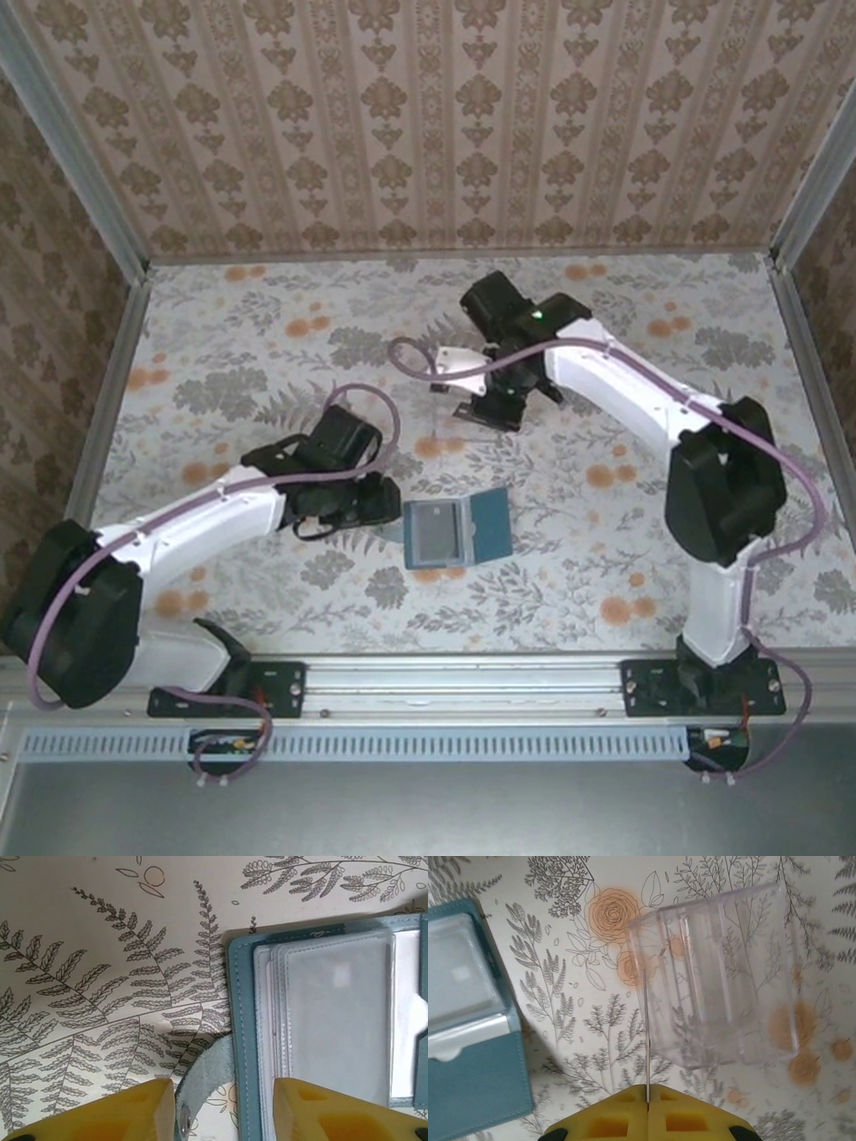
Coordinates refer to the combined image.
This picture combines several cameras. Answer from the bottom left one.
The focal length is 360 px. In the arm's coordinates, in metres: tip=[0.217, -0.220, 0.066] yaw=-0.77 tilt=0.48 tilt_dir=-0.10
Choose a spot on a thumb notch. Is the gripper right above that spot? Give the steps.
Thumb notch: at (422, 1019)
Spot straight below the gripper: (172, 1031)
Offset right in the picture: about 0.124 m
Offset up in the picture: about -0.008 m, ignoring height (the point only appears above the landing spot because of the viewpoint)
Picture right, in the arm's axes = (cos(yaw), sin(yaw)) = (cos(-0.77), sin(-0.77)) = (0.718, -0.696)
Picture up, in the arm's axes = (-sin(yaw), cos(yaw)) = (0.696, 0.718)
Move = offset right * picture right + offset up * picture up = 0.124 * (0.718, -0.696) + (-0.008) * (0.696, 0.718) = (0.083, -0.092) m
Target = tip + move = (0.217, -0.220) + (0.083, -0.092) = (0.300, -0.312) m
Distance to move = sqrt(0.083^2 + (-0.092)^2) = 0.124 m
Lined up (within 0.02 m)? 0.124 >= 0.02, so no
